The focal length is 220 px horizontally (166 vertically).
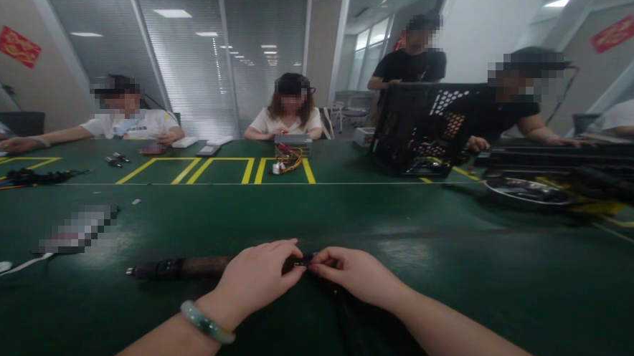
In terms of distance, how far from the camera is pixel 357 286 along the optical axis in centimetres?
30.4

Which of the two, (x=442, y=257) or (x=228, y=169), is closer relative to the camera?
(x=442, y=257)

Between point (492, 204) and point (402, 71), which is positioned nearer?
point (492, 204)

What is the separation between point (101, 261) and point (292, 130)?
121.5 centimetres

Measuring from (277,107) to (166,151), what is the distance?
2.169 ft

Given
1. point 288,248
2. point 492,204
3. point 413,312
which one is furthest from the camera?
point 492,204

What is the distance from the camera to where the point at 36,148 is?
2.721 ft

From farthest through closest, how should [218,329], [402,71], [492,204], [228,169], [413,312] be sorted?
[402,71] > [228,169] > [492,204] > [413,312] > [218,329]

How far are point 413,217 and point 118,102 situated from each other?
1.611 meters

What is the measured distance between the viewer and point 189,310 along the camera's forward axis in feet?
0.707

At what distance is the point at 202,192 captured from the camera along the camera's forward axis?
591 millimetres

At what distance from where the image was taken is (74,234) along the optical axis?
379 millimetres

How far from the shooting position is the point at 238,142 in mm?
1190

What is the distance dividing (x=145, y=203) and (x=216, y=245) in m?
0.286

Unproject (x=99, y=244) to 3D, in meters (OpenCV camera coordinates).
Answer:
(-0.427, 0.174, 0.363)

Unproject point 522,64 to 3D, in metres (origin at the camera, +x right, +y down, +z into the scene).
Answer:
(0.829, -0.620, 1.102)

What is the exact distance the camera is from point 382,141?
906 mm

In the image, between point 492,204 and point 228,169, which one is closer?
point 492,204

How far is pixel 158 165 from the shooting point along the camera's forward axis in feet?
2.462

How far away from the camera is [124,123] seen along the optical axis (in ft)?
3.638

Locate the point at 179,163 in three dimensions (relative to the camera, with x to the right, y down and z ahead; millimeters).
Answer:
(-537, -77, 787)

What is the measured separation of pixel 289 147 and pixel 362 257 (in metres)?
0.615

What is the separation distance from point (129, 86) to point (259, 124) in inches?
31.08
